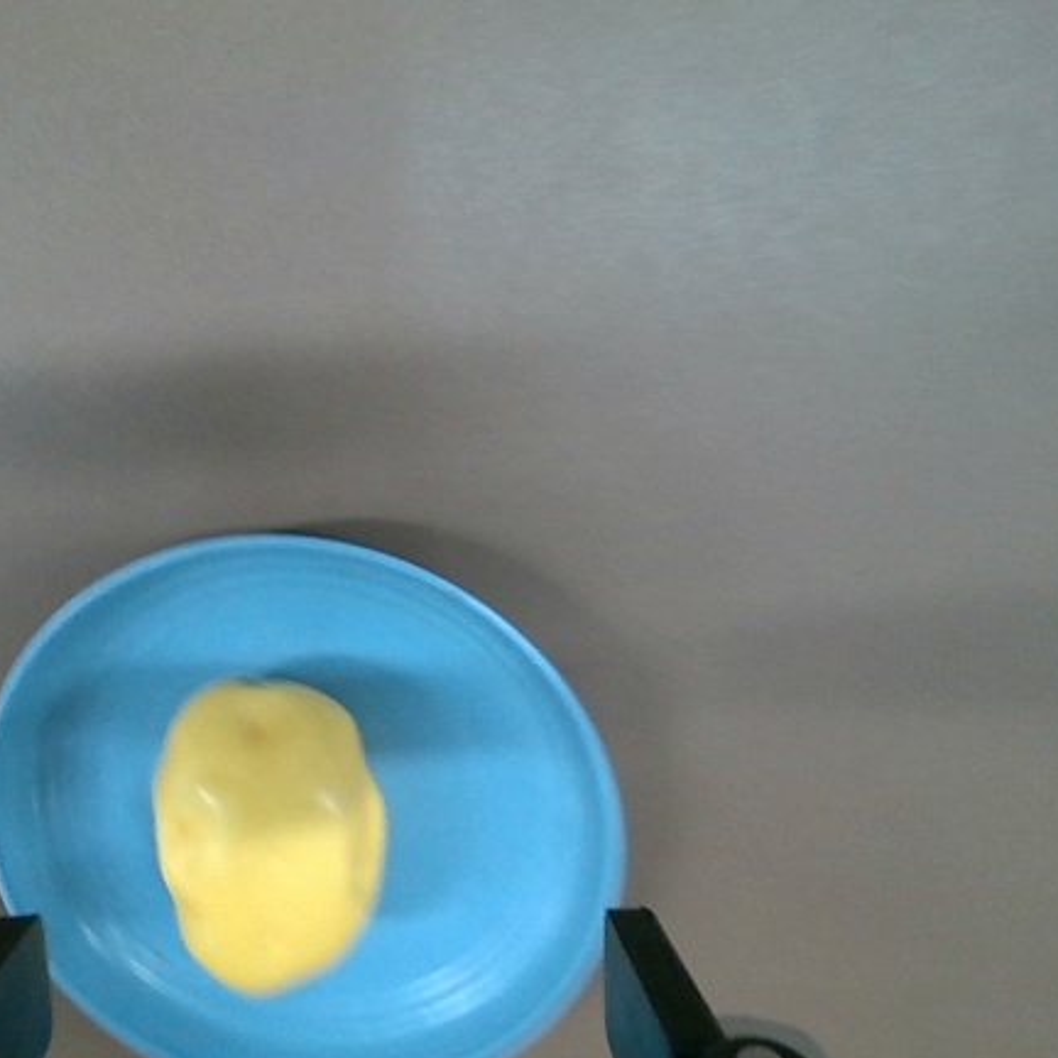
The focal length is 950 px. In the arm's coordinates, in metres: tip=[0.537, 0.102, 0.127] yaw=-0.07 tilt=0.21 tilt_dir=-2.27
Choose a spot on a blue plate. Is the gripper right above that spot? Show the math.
Blue plate: pixel (478, 944)
Where the gripper would land: (402, 671)
Gap right in the image ≈ 0.025 m
Gap up in the image ≈ -0.095 m
Image right, in the arm's axes = (cos(yaw), sin(yaw)) = (cos(-0.07), sin(-0.07)) = (0.998, -0.070)
Image up, in the arm's axes = (-sin(yaw), cos(yaw)) = (0.070, 0.998)
Move = gap right × image right + gap up × image up = 0.025 × (0.998, -0.070) + (-0.095) × (0.070, 0.998) = (0.018, -0.097) m
Target = tip + move = (0.537, 0.102) + (0.018, -0.097) = (0.555, 0.005) m
Length of the move = √(0.018² + (-0.097)²) = 0.099 m
Lined up (within 0.02 m)? 0.099 ≥ 0.02, so no
